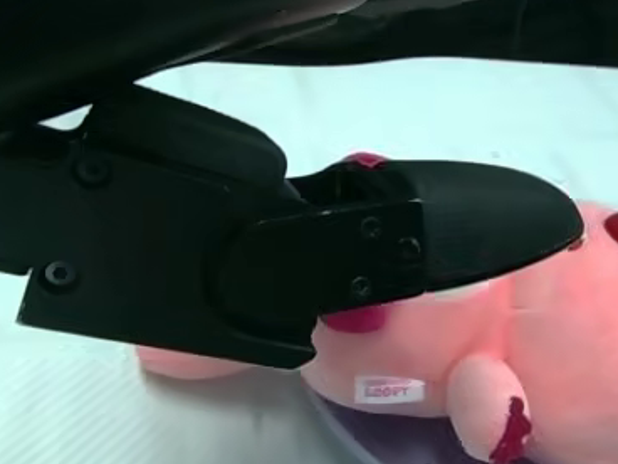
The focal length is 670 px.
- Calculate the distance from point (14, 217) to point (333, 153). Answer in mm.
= 392
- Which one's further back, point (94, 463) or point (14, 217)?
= point (94, 463)
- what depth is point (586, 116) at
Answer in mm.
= 566
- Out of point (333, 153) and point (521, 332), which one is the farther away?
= point (333, 153)
